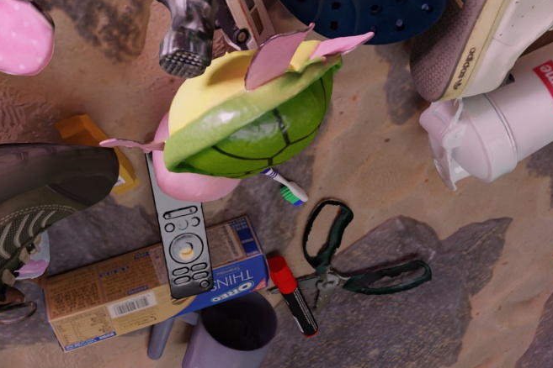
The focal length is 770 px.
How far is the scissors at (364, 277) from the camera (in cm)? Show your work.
Edges: (295, 278), (431, 278)
True span across the view ≈ 14.8 cm
Span in the image = 431 - 295 = 136 px
Distance = focal length × true span / span in the image = 770 × 14.8 / 136 = 83.8 cm
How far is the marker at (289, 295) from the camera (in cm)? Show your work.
Edges: (271, 256), (313, 336)
True span across the view ≈ 9.9 cm
Span in the image = √((313 - 271)² + (336 - 256)²) = 90 px
Distance = focal length × true span / span in the image = 770 × 9.9 / 90 = 84.7 cm
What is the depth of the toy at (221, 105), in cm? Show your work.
Edges: (162, 191), (373, 34)
True span across the view ≈ 18.2 cm
Span in the image = √((373 - 162)² + (191 - 34)²) = 263 px
Distance = focal length × true span / span in the image = 770 × 18.2 / 263 = 53.3 cm
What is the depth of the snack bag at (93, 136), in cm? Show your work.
Edges: (66, 118), (132, 188)
True span across the view ≈ 7.8 cm
Span in the image = √((132 - 66)² + (188 - 118)²) = 96 px
Distance = focal length × true span / span in the image = 770 × 7.8 / 96 = 62.6 cm
